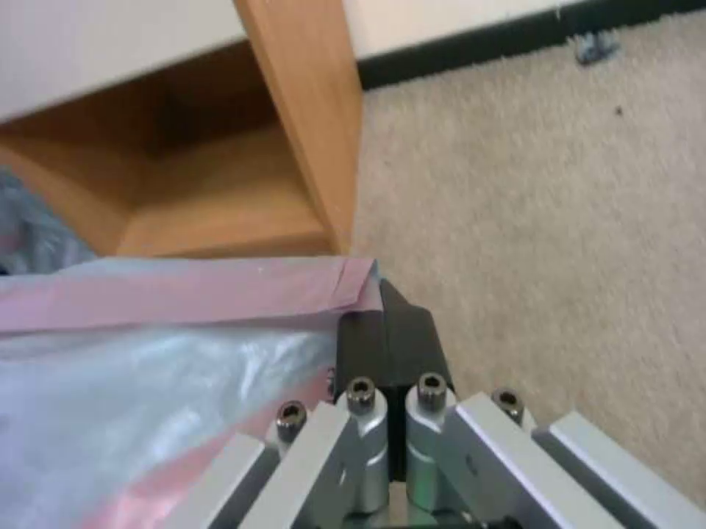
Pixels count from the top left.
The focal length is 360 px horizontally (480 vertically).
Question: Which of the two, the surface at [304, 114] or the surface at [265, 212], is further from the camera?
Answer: the surface at [265, 212]

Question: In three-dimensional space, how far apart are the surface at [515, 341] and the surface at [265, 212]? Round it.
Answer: about 37 cm

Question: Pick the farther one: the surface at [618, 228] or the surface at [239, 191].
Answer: the surface at [239, 191]

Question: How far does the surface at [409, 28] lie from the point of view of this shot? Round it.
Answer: about 69 cm

